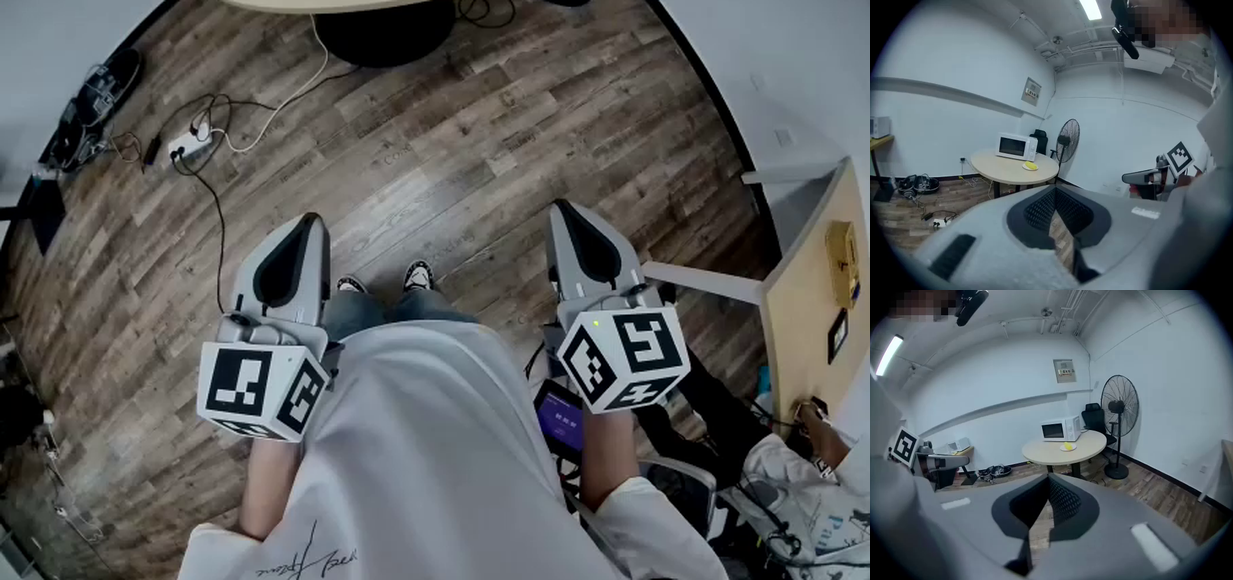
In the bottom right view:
The spot at pixel (1021,427) has a depth from the camera of 188 cm.
In this image, the depth of the corn cob at pixel (1068,445) is roughly 79 cm.
Relative to the camera, the spot at pixel (1111,459) sits at a depth of 164 cm.
